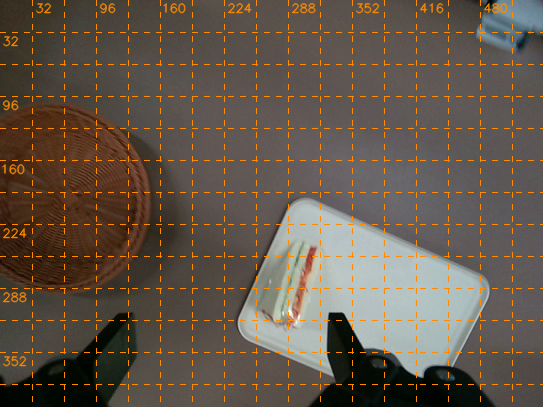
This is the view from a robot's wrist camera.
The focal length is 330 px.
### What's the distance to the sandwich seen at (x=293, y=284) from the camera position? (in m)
Close to 0.505m.

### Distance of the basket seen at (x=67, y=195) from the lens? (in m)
Estimated at 0.539m.

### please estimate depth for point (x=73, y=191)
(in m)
Approximately 0.538m.

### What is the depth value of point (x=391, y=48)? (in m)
The depth is 0.535m.

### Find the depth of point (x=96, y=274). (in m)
Its depth is about 0.515m.

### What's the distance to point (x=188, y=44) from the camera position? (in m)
Roughly 0.533m.

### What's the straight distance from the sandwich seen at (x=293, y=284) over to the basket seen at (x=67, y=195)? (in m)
That's roughly 0.396m.

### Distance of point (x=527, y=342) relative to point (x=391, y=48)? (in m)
I get 0.557m.

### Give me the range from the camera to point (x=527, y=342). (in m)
Around 0.574m.

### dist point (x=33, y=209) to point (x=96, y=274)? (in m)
Roughly 0.159m in a straight line.

